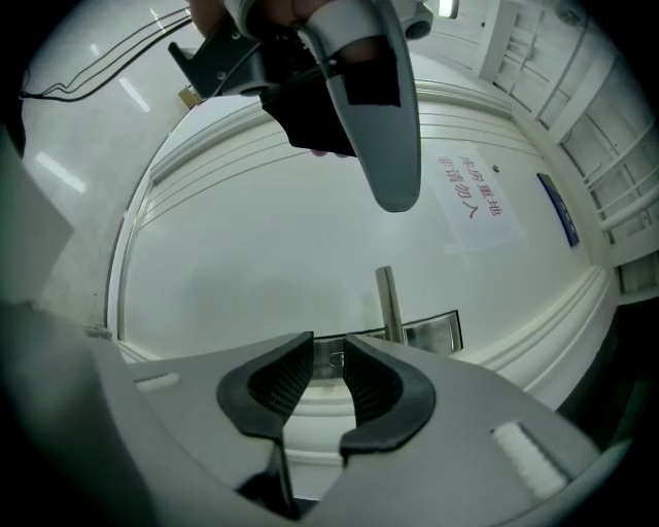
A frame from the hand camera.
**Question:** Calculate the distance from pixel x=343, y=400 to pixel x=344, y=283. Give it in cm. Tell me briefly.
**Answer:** Roughly 18.9 centimeters in a straight line.

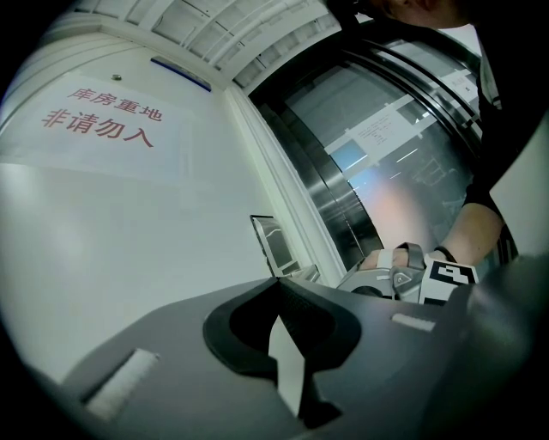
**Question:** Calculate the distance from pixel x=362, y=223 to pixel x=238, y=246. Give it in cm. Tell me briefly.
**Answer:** Roughly 60.1 centimeters in a straight line.

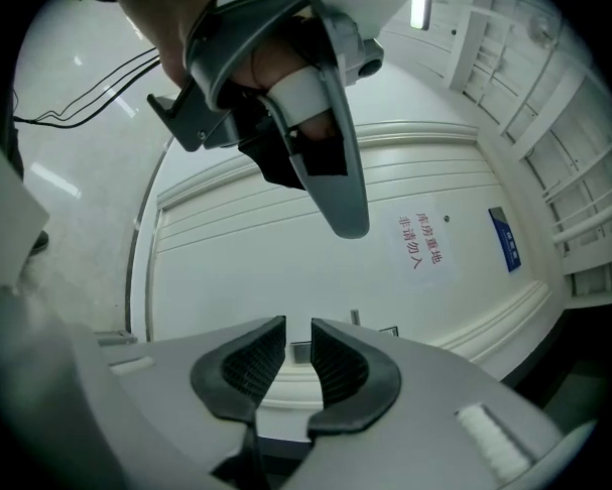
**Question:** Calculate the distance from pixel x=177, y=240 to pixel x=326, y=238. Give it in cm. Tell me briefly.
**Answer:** Roughly 77.1 centimeters in a straight line.

